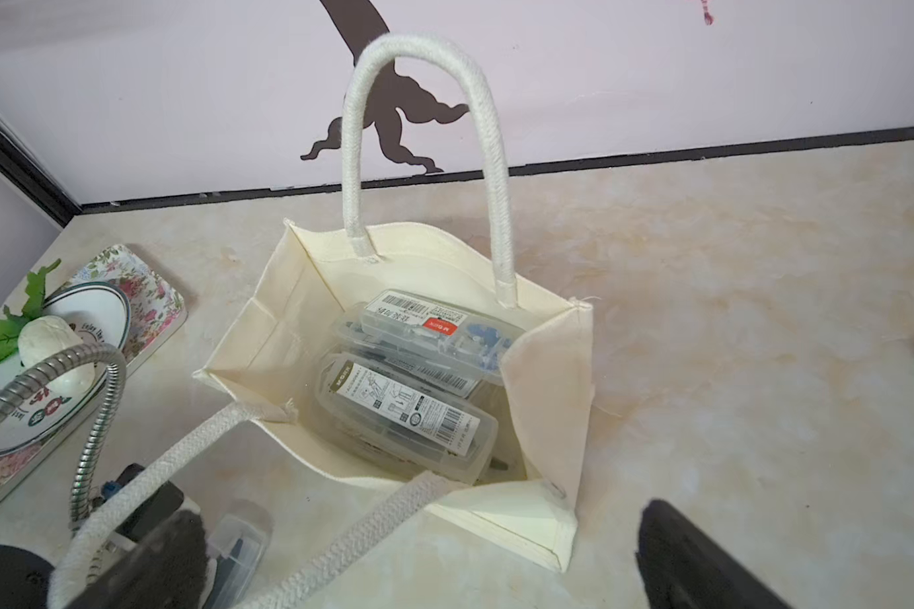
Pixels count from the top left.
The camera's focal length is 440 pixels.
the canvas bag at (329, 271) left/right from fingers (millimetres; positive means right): -74
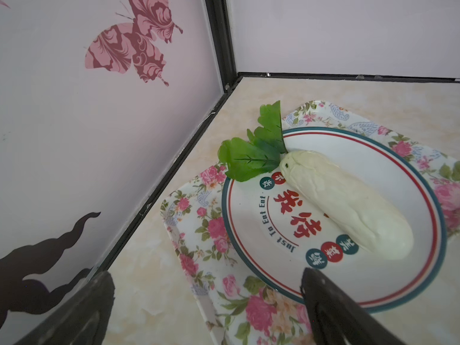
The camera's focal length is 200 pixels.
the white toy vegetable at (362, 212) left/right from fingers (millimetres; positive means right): +132
